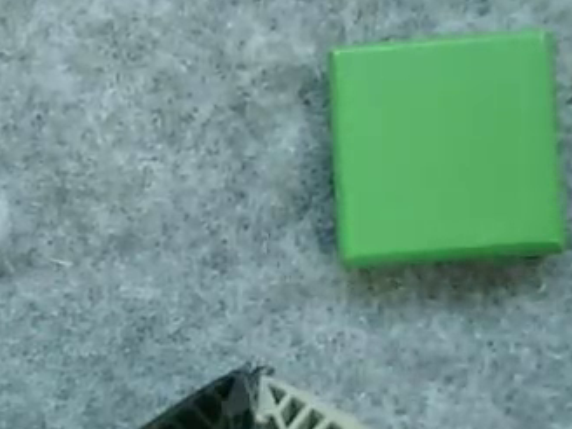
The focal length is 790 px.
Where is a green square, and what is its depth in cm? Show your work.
Position in the image: (447, 171)
Endpoints: (336, 156), (557, 141)
Size in pixels = sqrt((557 - 336)^2 + (156 - 141)^2) = 222 px
Physical size ≈ 3.4 cm
Distance from the camera = focal length * physical size / size in pixels = 790 * 3.4 / 222 = 12.1 cm
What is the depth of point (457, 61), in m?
0.12
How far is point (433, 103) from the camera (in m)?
0.12
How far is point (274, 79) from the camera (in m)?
0.14
